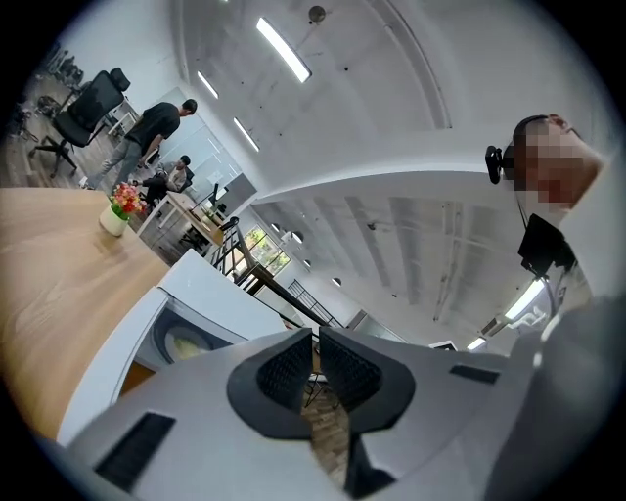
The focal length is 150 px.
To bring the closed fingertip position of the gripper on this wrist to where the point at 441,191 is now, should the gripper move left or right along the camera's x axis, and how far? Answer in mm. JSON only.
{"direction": "right", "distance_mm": 775}

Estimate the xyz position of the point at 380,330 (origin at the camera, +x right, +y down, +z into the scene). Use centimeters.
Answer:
(292.1, 344.4, 585.5)

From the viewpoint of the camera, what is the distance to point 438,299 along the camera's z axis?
3.396 meters

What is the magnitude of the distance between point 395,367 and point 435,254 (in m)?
3.629

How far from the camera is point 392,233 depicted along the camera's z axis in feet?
10.605

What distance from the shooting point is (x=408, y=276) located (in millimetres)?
3800

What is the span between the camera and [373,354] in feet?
0.211

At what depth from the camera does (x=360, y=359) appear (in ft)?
0.213

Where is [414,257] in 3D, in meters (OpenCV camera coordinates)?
(2.390, 0.113, 3.196)

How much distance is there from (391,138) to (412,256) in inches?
103.41

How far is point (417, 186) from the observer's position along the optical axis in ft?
2.730

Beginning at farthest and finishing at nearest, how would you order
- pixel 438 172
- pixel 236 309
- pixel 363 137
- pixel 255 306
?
pixel 363 137 > pixel 438 172 > pixel 255 306 > pixel 236 309

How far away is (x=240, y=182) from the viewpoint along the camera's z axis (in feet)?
14.427

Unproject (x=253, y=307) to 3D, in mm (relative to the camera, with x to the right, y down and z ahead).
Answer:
(-210, 186, 466)

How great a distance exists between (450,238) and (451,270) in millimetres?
907

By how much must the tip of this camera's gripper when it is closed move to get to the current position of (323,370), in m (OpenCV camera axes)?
(-0.002, 0.038, -0.012)

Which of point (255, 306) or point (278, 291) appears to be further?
point (278, 291)

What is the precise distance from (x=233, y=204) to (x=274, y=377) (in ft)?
18.124

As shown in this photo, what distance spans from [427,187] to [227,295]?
3.892 feet

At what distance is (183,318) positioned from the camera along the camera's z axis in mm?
209

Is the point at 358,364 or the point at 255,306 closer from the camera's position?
the point at 358,364

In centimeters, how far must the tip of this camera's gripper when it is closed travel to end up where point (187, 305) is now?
26.2

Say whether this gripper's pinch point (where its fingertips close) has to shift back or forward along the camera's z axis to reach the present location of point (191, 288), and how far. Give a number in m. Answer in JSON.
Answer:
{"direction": "forward", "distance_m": 0.145}

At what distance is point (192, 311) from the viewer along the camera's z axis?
0.216 m

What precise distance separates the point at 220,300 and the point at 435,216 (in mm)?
3093

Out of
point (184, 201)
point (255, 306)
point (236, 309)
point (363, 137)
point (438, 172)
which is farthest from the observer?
point (363, 137)

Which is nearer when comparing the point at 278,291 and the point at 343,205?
the point at 278,291
